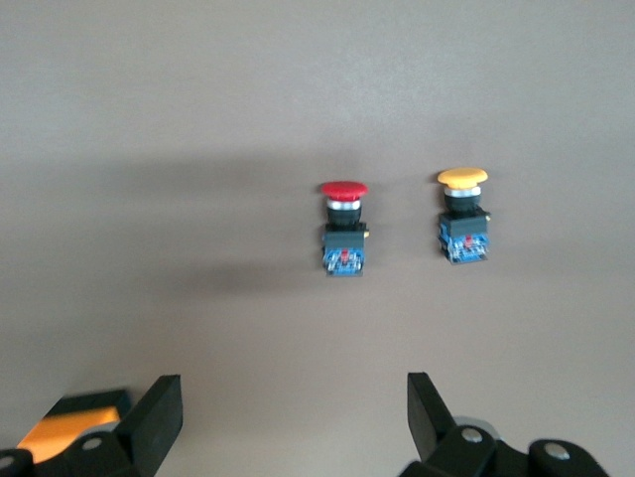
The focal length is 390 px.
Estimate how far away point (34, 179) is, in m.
0.326
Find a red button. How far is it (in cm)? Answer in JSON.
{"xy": [344, 191], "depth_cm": 31.3}
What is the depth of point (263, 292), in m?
0.365
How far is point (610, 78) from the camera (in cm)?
32.1
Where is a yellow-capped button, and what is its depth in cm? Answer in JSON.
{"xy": [461, 178], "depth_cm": 30.9}
